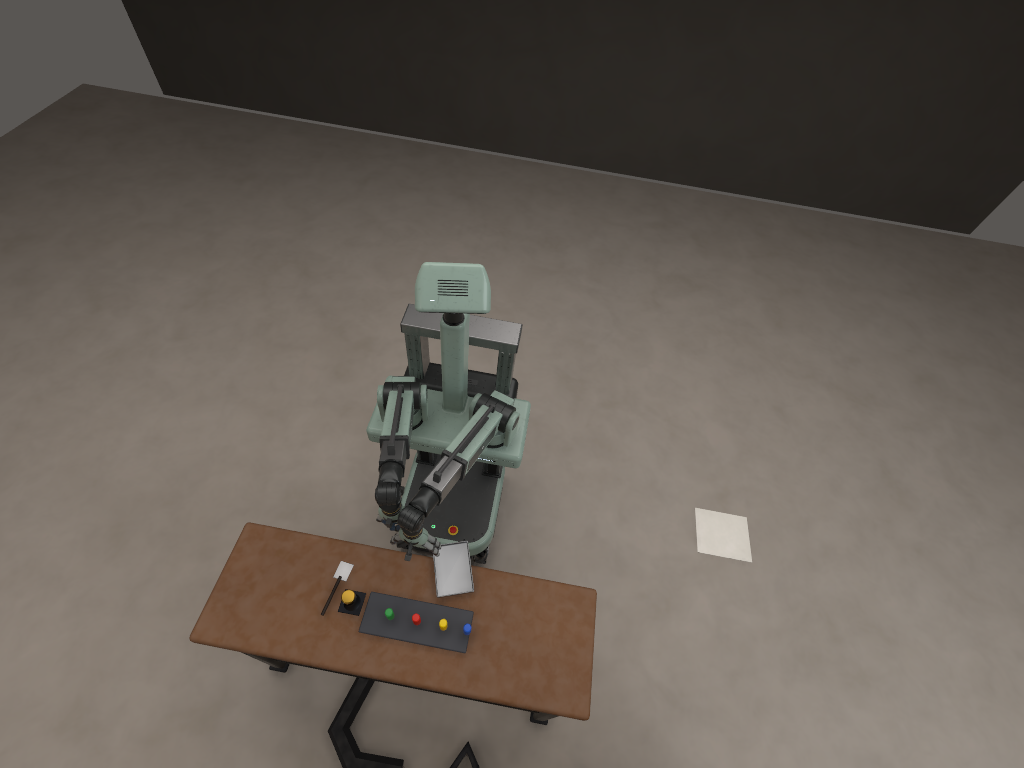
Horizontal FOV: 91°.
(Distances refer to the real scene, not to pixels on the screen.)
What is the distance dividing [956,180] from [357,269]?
523.0 centimetres

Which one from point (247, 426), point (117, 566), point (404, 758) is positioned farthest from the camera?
point (247, 426)

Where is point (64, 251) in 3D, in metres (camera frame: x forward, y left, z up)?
(3.626, 3.236, 0.958)

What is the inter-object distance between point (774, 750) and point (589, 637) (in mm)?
1302

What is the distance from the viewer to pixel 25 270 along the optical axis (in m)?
3.487

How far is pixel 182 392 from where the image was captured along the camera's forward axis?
3029 mm

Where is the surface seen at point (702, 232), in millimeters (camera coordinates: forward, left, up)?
(4449, -1690, 1344)

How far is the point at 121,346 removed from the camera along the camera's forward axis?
3186 mm

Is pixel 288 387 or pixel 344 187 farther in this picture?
pixel 344 187

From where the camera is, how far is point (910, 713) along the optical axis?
236.3cm

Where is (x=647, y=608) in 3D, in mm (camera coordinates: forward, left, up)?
(2536, -685, -1135)

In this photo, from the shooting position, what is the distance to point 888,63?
12.628 ft

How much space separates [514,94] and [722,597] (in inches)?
167.97

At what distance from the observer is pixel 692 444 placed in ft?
10.286

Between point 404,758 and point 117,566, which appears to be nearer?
point 404,758

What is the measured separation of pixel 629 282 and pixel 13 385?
408.2cm

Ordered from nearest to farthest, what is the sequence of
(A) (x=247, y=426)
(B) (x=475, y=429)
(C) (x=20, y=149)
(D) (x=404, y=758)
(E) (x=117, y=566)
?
(B) (x=475, y=429) < (D) (x=404, y=758) < (E) (x=117, y=566) < (A) (x=247, y=426) < (C) (x=20, y=149)

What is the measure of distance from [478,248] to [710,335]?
191.9 centimetres

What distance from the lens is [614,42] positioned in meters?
4.029

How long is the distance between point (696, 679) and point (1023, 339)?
3.992 meters

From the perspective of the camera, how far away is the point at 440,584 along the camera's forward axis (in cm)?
175.2

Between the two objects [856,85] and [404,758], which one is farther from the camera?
[856,85]

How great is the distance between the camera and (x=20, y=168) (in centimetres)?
413.1
